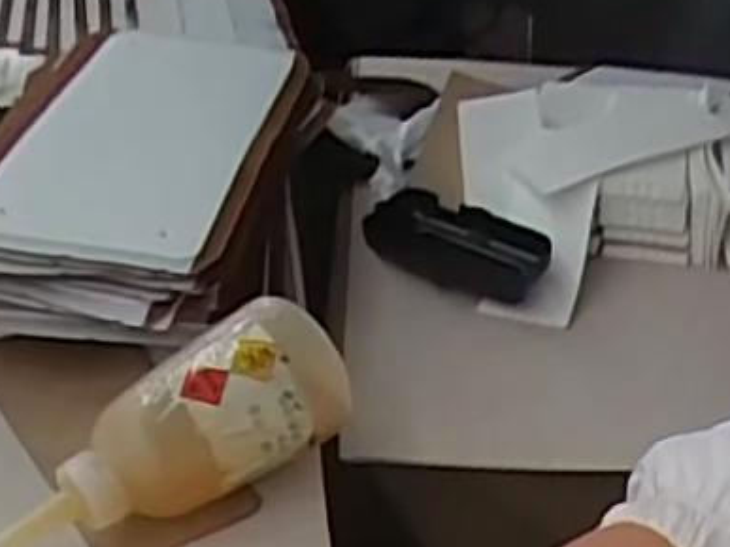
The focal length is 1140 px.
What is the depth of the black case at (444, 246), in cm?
67.4
